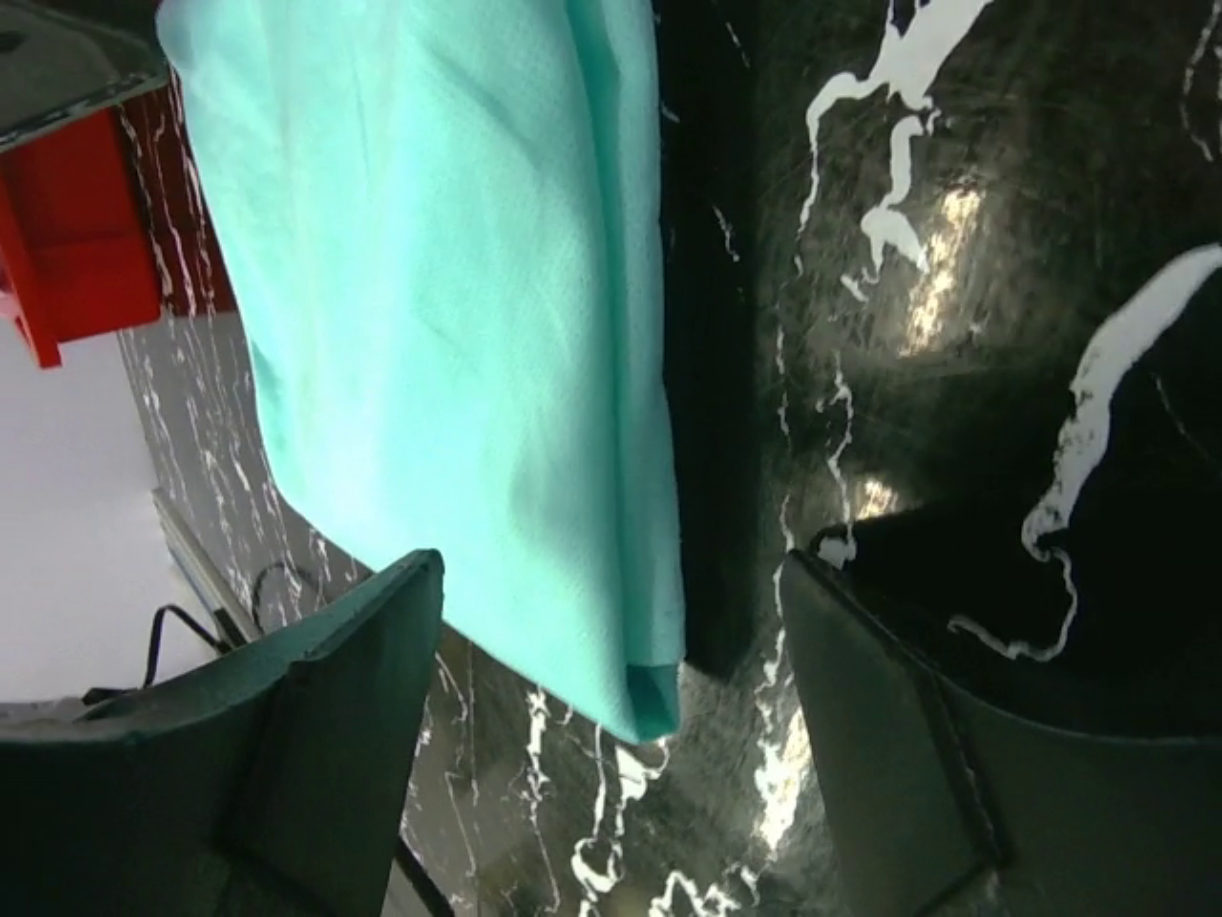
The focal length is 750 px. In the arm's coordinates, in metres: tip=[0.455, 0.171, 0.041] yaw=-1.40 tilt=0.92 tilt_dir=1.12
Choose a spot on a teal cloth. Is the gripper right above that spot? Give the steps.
Teal cloth: at (461, 199)
Going straight down, the gripper lands at: (648, 545)
Offset right in the picture ≈ -0.036 m
Offset up in the picture ≈ 0.067 m
Picture right, in the arm's axes = (cos(yaw), sin(yaw)) = (cos(-1.40), sin(-1.40)) = (0.170, -0.985)
Picture up, in the arm's axes = (-sin(yaw), cos(yaw)) = (0.985, 0.170)
Move = offset right · picture right + offset up · picture up = -0.036 · (0.170, -0.985) + 0.067 · (0.985, 0.170) = (0.060, 0.047) m
Goal = tip + move = (0.455, 0.171) + (0.060, 0.047) = (0.515, 0.218) m
Distance to move = √(0.060² + 0.047²) = 0.076 m
Lined up (within 0.02 m)? 0.076 ≥ 0.02, so no
